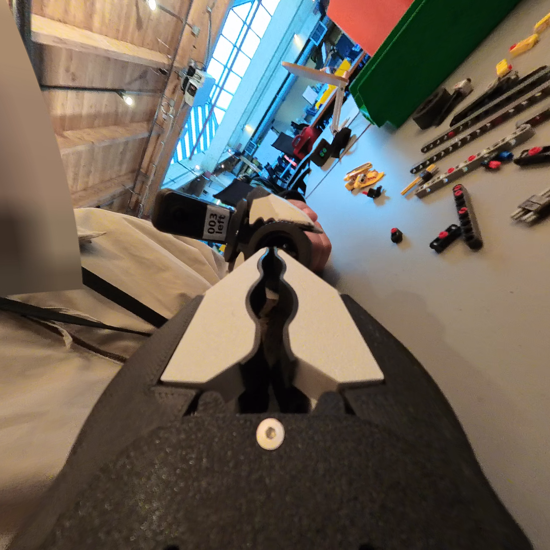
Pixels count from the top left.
[request] Where along the depth axis is the surface at [524, 287], counting from the camera?
Options: 0.12 metres | 0.03 metres | 0.06 metres | 0.26 metres
[reply] 0.12 metres
[request] Give me the depth of the surface at [504, 99].
Options: 0.21 metres | 0.10 metres
[reply] 0.21 metres
[request] how far apart the surface at [524, 287] and the surface at [547, 164]
Options: 0.16 metres | 0.09 metres
[reply] 0.09 metres
[request] State how much farther from the camera the surface at [106, 147] is than the surface at [547, 164].
Options: 3.82 metres | 1.99 metres
[reply] 3.82 metres
